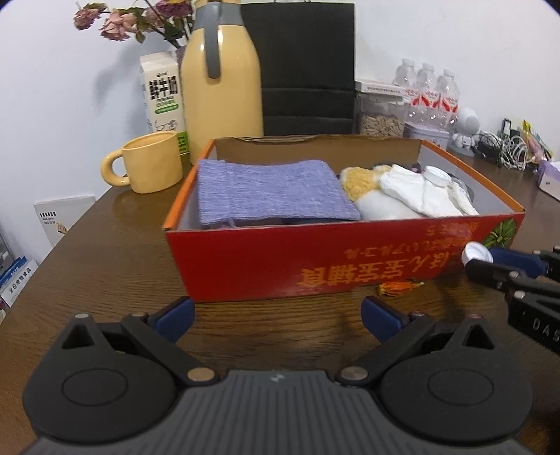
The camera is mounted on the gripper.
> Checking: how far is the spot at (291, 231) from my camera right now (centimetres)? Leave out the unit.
15.7
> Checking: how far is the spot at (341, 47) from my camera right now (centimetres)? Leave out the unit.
41.4
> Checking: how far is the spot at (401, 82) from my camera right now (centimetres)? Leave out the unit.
51.9
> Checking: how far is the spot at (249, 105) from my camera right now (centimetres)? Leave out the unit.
39.2
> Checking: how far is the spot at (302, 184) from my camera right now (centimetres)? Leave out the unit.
24.8
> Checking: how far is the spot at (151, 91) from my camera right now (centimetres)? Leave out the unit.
41.1
